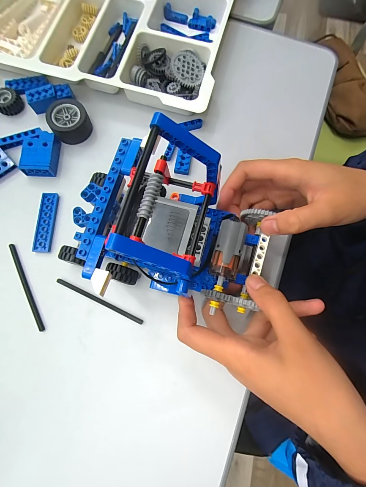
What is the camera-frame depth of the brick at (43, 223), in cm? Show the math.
Edges: (50, 193), (40, 253)
Real span across the line of sight ≈ 6.3 cm
Span in the image = √((50 - 40)² + (253 - 193)²) = 61 px
Focal length ≈ 250 px
Distance from the camera = focal length × real span / span in the image = 250 × 6.3 / 61 = 25.8 cm
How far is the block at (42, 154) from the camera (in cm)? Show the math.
Edges: (42, 131), (42, 177)
Real span across the line of sight ≈ 5.0 cm
Span in the image = 177 - 131 = 46 px
Distance from the camera = focal length × real span / span in the image = 250 × 5.0 / 46 = 27.2 cm
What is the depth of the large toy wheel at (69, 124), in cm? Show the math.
Edges: (58, 100), (80, 143)
Real span across the line of sight ≈ 5.4 cm
Span in the image = √((80 - 58)² + (143 - 100)²) = 48 px
Distance from the camera = focal length × real span / span in the image = 250 × 5.4 / 48 = 28.1 cm
